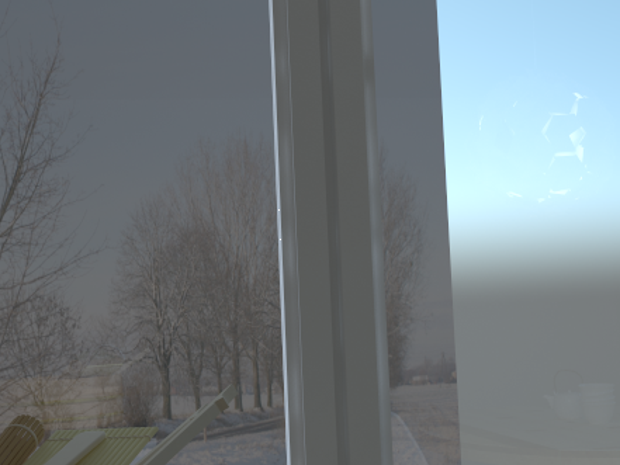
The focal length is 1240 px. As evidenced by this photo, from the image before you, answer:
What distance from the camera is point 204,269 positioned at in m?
2.55

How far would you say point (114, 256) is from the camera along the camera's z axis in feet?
8.28

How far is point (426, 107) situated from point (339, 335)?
0.52 m

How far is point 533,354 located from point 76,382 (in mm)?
938

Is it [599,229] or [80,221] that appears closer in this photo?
[80,221]

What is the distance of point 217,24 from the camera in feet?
8.50

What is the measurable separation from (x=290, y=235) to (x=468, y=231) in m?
0.39

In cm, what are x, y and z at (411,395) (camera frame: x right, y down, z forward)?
(21, 34, 260)

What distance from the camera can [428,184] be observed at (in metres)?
2.64

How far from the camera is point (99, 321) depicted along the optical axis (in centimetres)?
251

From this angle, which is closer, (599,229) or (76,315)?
(76,315)

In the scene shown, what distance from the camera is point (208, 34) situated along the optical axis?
2585 mm

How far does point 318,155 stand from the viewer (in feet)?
8.43

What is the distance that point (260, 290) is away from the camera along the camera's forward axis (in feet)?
8.41

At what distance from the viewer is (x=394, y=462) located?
2.58 metres

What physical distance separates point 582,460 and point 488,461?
0.69ft

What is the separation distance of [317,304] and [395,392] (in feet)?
0.83

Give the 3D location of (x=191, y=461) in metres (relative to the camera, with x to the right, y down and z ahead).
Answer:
(-0.23, 0.45, 2.52)

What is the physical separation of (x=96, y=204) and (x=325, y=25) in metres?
0.60

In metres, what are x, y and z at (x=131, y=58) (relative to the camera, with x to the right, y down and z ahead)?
(-0.36, -0.35, 2.56)
